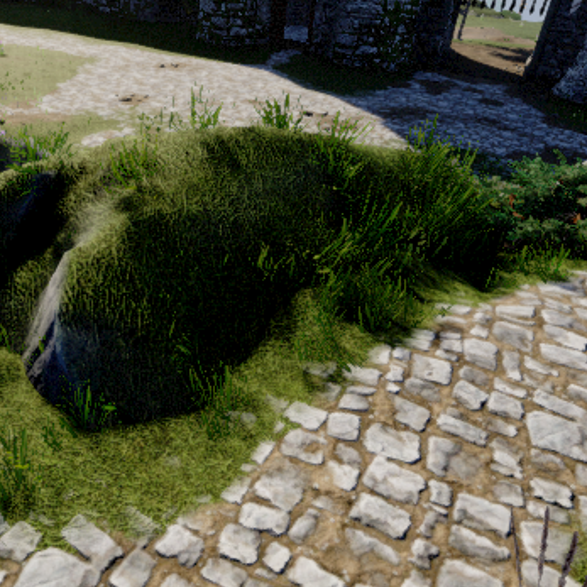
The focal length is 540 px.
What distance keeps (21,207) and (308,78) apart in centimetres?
2211

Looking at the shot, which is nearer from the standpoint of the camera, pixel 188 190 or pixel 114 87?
pixel 188 190

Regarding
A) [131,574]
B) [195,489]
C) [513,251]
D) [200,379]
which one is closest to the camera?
[131,574]

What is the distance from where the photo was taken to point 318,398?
482 centimetres

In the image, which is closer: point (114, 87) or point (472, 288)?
point (472, 288)

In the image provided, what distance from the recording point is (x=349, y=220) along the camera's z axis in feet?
21.8

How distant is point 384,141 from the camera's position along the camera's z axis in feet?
60.8

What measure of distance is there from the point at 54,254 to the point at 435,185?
4911 millimetres

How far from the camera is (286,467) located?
4183 mm

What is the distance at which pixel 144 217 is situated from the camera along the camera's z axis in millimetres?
5284

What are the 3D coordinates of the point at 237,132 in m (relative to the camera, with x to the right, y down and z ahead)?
(-0.74, -2.04, 6.76)

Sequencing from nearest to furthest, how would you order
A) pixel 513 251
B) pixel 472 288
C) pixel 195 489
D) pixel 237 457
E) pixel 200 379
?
pixel 195 489
pixel 237 457
pixel 200 379
pixel 472 288
pixel 513 251

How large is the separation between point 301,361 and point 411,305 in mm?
1248

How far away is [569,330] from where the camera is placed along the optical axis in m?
5.88

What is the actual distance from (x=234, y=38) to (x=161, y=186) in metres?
27.7

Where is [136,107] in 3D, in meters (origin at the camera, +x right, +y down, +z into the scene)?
(-5.90, -6.91, 19.30)

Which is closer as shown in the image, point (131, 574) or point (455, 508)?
point (131, 574)

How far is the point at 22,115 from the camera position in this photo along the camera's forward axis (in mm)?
17319

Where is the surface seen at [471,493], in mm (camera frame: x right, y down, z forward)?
(1243, 1433, 4135)

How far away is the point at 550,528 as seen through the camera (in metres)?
3.97

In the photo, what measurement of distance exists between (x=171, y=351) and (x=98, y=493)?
4.40ft

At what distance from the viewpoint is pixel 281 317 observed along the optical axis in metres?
5.62

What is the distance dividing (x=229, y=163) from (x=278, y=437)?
11.0ft
